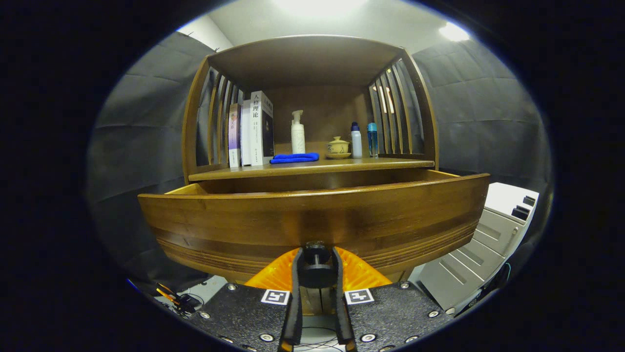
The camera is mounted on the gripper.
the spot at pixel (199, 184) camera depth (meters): 0.272
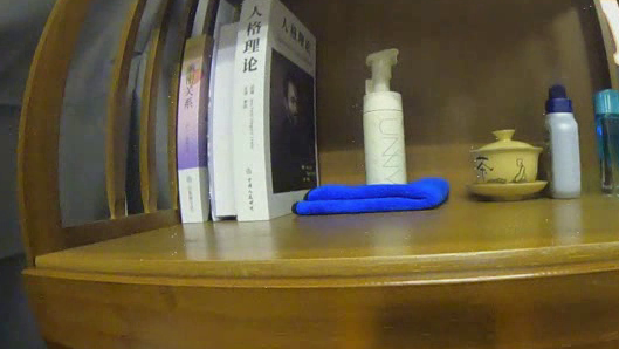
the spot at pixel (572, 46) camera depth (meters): 0.417
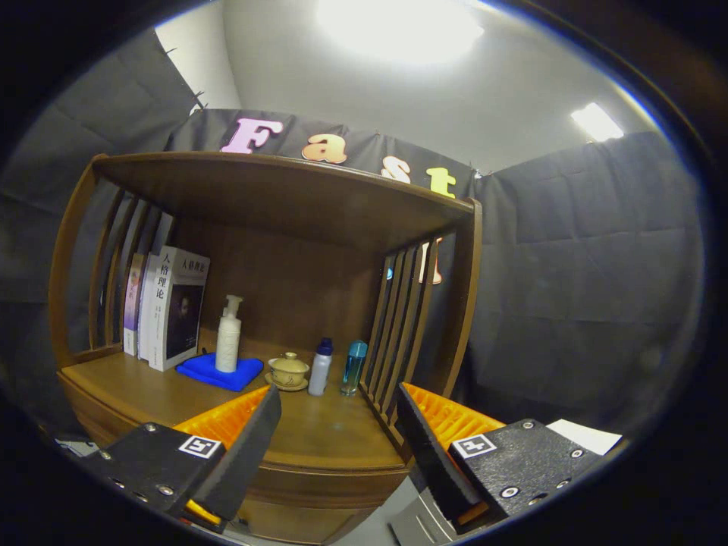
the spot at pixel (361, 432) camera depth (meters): 0.301
